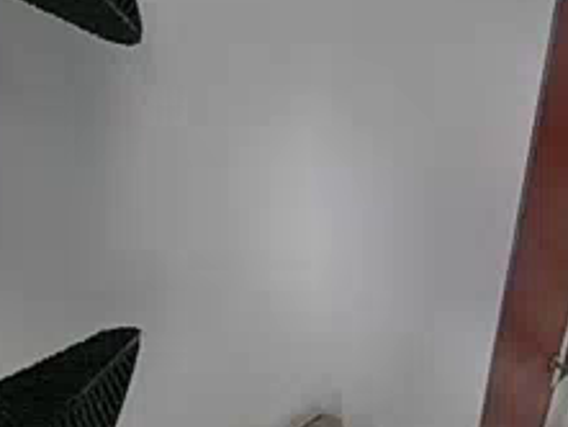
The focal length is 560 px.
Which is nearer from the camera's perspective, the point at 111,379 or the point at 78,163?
the point at 111,379

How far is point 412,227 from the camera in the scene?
378 mm

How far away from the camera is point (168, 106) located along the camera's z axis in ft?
0.784

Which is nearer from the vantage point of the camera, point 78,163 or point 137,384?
point 78,163

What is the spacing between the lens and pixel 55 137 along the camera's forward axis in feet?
0.716

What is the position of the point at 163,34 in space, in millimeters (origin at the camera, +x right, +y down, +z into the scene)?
(-47, -71, 225)

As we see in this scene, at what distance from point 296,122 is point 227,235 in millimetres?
66

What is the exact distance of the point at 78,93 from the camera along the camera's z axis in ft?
0.710

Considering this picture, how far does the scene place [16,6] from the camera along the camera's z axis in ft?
0.634

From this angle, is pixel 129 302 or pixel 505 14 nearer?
pixel 129 302

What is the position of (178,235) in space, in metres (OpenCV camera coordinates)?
(-0.048, 0.010, 0.268)

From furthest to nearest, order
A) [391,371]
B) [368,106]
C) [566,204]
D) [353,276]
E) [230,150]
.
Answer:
1. [566,204]
2. [391,371]
3. [353,276]
4. [368,106]
5. [230,150]

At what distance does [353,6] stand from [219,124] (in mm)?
92

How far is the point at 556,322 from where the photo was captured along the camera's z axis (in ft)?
9.932

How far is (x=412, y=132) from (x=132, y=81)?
179mm

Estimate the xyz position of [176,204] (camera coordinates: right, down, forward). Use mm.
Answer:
(-47, -4, 260)

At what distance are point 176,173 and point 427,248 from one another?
214mm

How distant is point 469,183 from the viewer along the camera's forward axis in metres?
0.400

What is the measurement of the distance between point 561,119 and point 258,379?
7.336 feet

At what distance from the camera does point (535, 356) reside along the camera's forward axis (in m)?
2.996

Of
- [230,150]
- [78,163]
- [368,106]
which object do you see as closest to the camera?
[78,163]

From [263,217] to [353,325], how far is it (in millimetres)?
127

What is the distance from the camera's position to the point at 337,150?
30.7 cm
